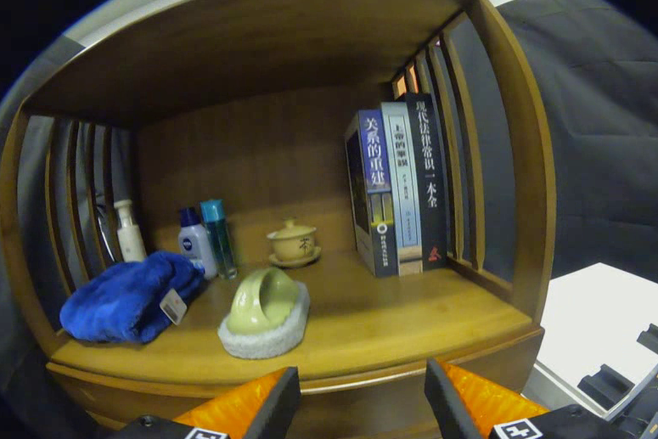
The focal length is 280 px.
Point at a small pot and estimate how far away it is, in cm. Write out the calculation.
Pixel: (292, 240)
Endpoints: (271, 244), (314, 233)
Apparent size = sqrt((314 - 271)^2 + (244 - 233)^2) = 44 px
Physical size: about 7.3 cm
Distance from the camera = focal length * physical size / apparent size = 280 * 7.3 / 44 = 46.5 cm
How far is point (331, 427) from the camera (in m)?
0.188
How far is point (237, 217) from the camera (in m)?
0.502
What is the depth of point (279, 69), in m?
0.336
